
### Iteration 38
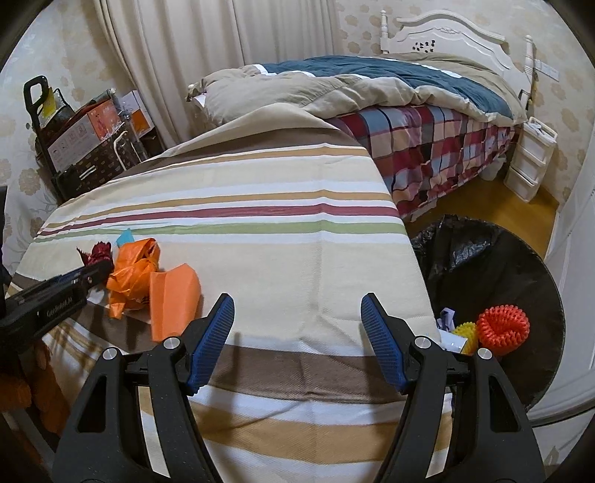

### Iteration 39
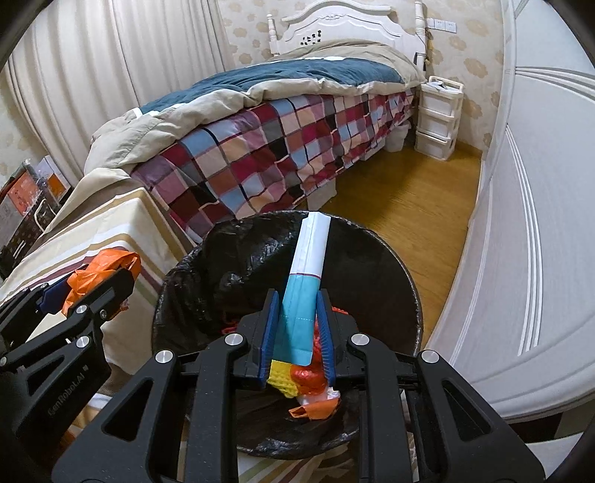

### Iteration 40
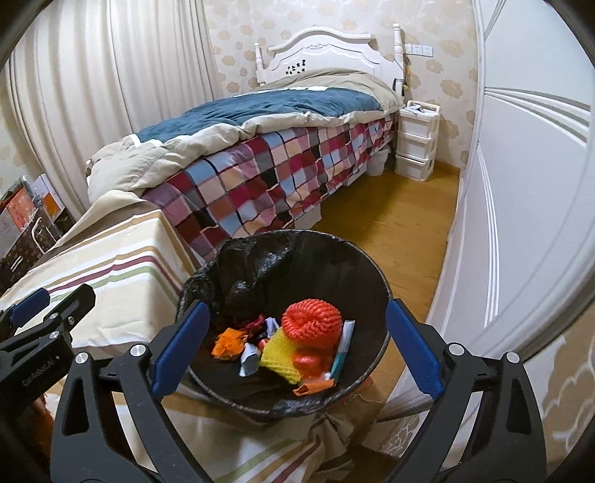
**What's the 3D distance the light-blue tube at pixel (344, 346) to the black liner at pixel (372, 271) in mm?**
Approx. 107 mm.

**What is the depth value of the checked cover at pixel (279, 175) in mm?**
Approx. 738 mm.

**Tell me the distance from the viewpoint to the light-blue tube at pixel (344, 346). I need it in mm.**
Approx. 279 mm.

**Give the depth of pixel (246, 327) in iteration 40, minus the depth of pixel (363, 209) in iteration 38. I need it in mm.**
152 mm.

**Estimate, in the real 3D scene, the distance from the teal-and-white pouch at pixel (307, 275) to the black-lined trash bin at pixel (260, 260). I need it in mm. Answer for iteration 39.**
Approx. 177 mm.

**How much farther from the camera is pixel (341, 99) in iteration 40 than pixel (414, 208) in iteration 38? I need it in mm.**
258 mm.

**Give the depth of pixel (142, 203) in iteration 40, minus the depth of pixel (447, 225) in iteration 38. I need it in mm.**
83 mm.

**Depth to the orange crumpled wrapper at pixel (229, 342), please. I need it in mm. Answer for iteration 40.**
Approx. 279 mm.

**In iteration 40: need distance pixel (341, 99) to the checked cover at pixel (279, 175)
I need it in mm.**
Approx. 565 mm.

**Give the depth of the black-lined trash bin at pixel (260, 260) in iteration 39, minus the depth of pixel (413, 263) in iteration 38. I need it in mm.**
147 mm.

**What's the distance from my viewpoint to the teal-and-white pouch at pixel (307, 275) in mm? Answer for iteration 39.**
Approx. 126 mm.

